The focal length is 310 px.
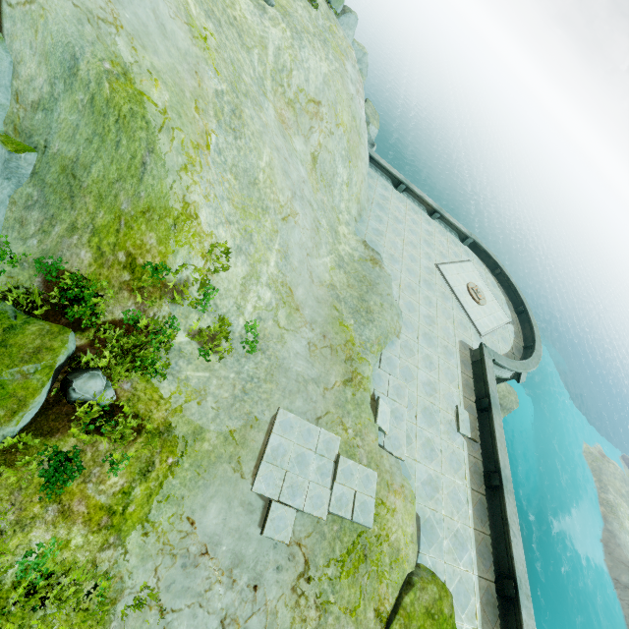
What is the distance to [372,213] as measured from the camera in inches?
812

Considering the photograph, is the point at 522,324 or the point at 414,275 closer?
the point at 414,275

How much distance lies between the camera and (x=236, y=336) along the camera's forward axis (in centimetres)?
1012

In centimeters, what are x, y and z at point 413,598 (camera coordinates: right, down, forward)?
(285, 818, 908)

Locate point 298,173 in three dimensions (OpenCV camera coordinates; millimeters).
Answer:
(-690, -6001, 13383)

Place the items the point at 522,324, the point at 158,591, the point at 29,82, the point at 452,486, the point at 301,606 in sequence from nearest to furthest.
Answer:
the point at 29,82
the point at 158,591
the point at 301,606
the point at 452,486
the point at 522,324

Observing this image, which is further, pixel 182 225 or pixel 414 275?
pixel 414 275

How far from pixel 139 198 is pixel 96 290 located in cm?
253

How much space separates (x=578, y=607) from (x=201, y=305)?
4736 centimetres

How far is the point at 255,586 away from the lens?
24.5 ft

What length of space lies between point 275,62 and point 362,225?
9.16m

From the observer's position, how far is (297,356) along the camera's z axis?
11234 millimetres

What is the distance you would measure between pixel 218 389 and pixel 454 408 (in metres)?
11.9

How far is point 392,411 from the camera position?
13102 millimetres

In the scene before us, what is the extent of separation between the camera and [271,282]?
1142 centimetres

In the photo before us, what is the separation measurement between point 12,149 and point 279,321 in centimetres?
779

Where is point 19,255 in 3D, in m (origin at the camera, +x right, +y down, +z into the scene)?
(-6.73, -1.36, 7.17)

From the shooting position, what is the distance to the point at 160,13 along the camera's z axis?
7.44 metres

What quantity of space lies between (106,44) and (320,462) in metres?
11.3

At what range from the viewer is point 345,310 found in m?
13.9

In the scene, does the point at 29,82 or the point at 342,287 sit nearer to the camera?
the point at 29,82

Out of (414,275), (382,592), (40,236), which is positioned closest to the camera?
(40,236)

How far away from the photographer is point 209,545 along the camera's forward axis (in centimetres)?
739
